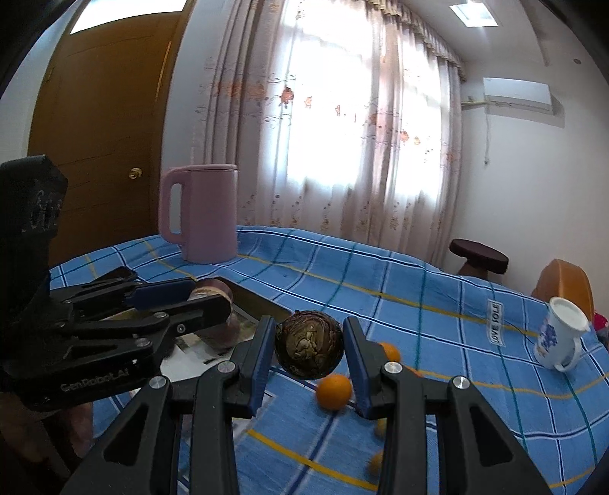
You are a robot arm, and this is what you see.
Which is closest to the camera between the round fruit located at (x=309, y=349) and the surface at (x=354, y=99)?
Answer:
The round fruit located at (x=309, y=349) is closest.
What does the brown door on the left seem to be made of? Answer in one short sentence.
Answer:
It seems to be made of wood.
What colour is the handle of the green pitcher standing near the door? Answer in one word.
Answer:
Pink
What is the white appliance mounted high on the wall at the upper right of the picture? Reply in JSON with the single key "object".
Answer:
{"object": "air conditioner"}
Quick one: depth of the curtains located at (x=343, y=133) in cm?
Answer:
Roughly 122.8 centimetres from the viewpoint.
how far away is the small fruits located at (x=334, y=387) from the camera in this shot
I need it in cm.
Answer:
Roughly 19.0 centimetres from the viewpoint.
